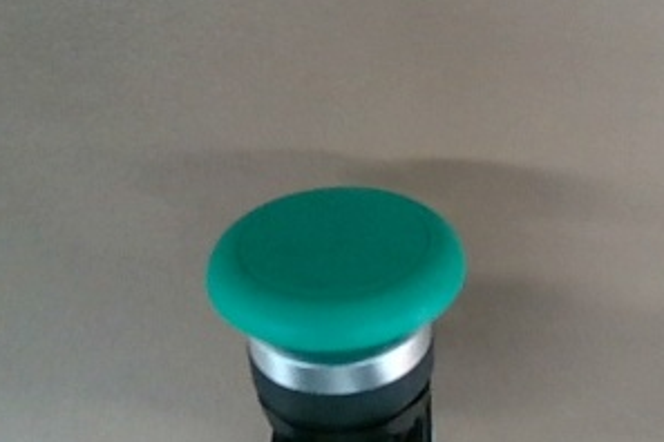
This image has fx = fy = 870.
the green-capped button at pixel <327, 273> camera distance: 13.0 cm
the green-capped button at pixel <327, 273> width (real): 3.9 cm
